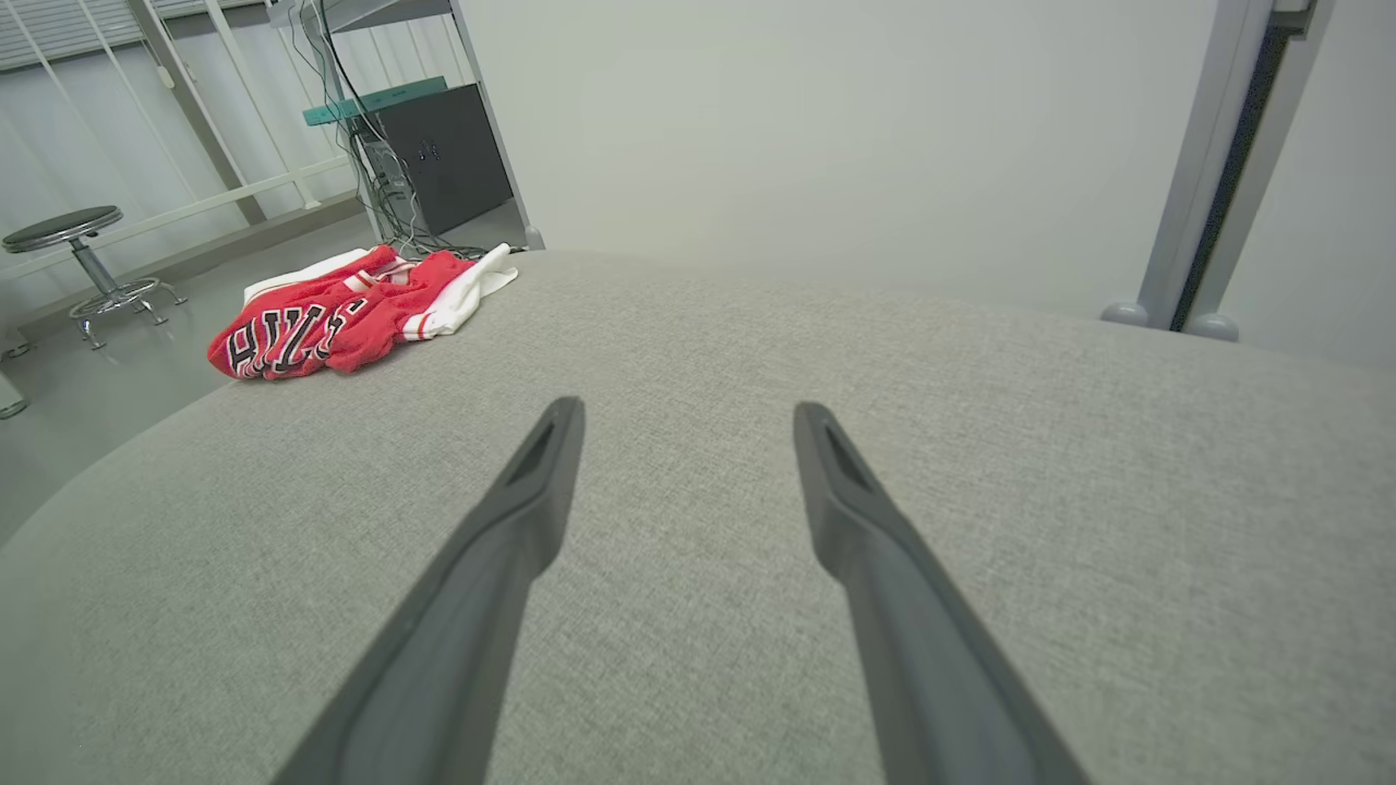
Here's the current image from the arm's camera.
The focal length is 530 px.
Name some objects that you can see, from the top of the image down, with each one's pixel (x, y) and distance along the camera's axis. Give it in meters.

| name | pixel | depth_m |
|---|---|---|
| teal box | [372, 101] | 1.669 |
| black computer tower | [445, 141] | 1.844 |
| red and white jacket | [346, 312] | 0.377 |

